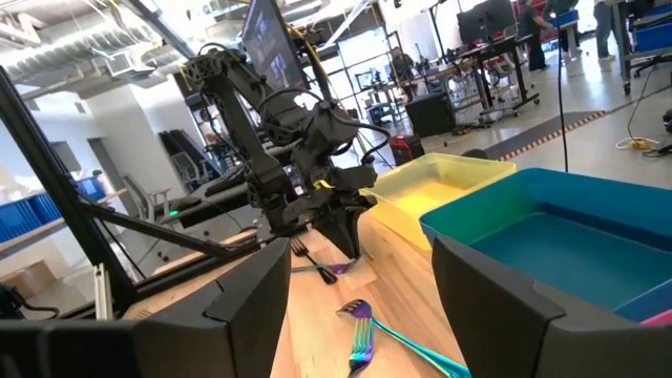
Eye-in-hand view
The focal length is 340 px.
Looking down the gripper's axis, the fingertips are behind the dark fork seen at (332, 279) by 0.336 meters.
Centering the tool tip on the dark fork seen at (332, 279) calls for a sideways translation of 0.014 meters left.
